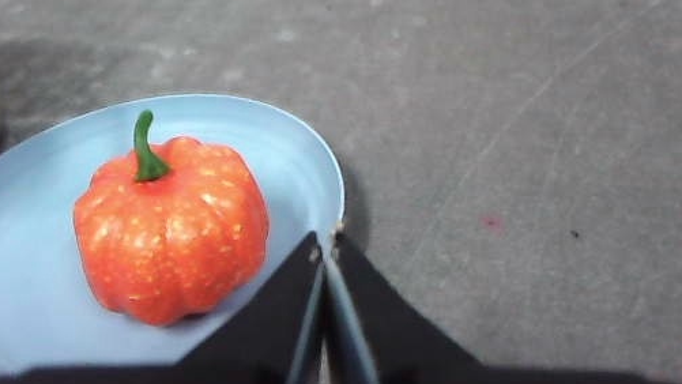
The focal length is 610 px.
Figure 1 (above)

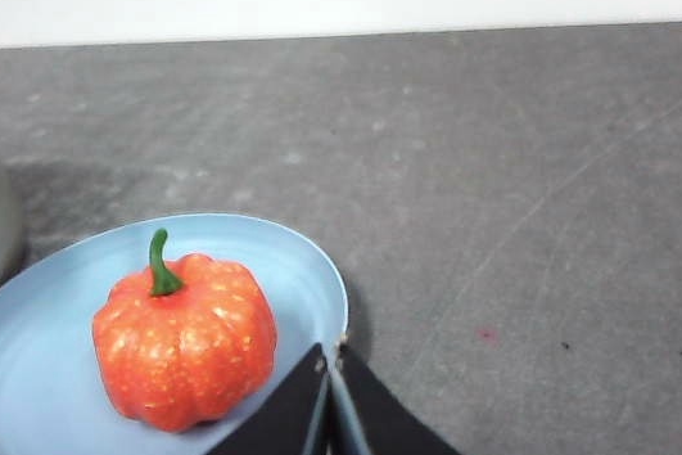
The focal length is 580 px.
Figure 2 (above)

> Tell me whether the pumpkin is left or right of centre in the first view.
left
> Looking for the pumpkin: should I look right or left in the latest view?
left
